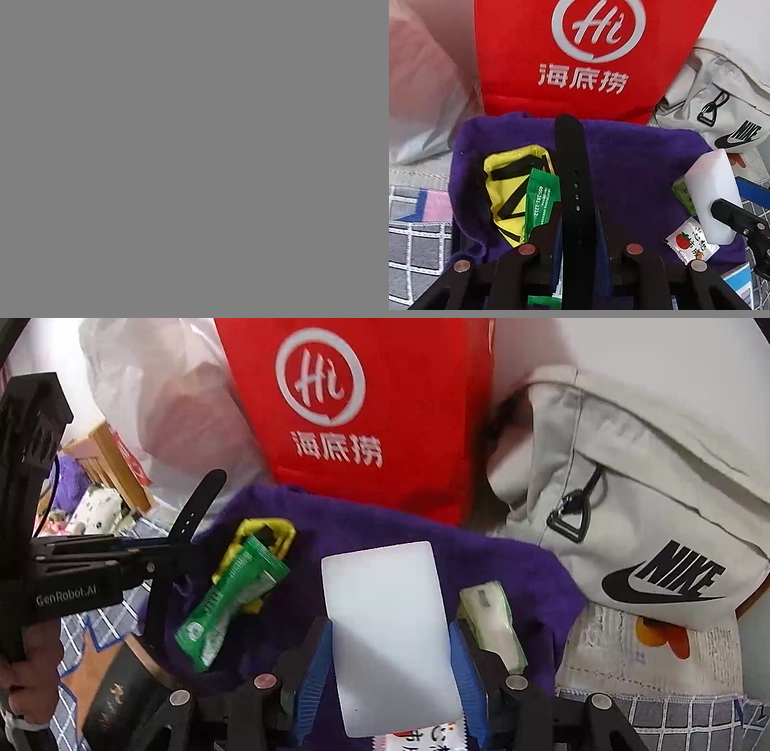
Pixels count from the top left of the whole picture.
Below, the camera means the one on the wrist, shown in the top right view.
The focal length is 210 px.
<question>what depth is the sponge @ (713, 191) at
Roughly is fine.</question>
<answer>I'd estimate 15 centimeters.</answer>
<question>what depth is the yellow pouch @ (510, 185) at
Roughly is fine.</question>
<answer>I'd estimate 21 centimeters.</answer>
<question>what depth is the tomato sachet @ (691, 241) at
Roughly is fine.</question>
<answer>I'd estimate 23 centimeters.</answer>
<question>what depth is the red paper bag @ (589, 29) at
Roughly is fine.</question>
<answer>I'd estimate 17 centimeters.</answer>
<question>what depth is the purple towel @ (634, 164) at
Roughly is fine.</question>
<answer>I'd estimate 28 centimeters.</answer>
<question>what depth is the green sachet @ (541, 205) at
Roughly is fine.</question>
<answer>I'd estimate 18 centimeters.</answer>
